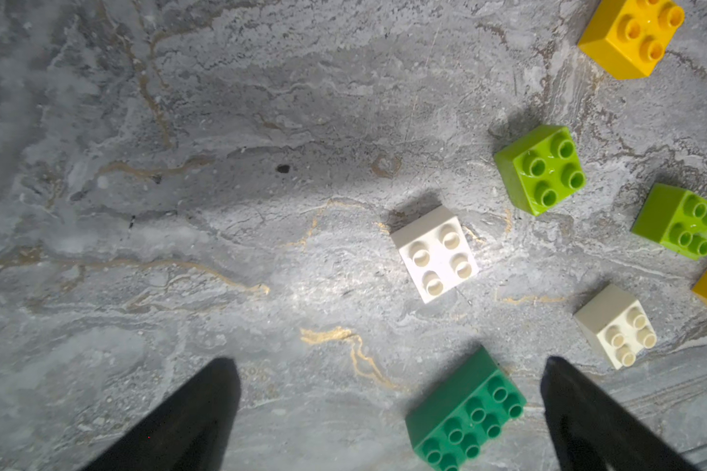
[request] Scanning this photo from top to bottom, which of the yellow brick located at (637, 19) or the lime brick located at (537, 164) do you reach last?
A) the yellow brick B) the lime brick
[reply] B) the lime brick
[request] Suppose you stand behind the camera facing the same way. Which shoulder, left or right, is the yellow brick located at (637, 19) closer to?
A) left B) right
[reply] B) right
[request] From the camera's view, which way, right or left, would the lime brick located at (537, 164) need to slide to meet the gripper?
A) right B) left
[reply] B) left
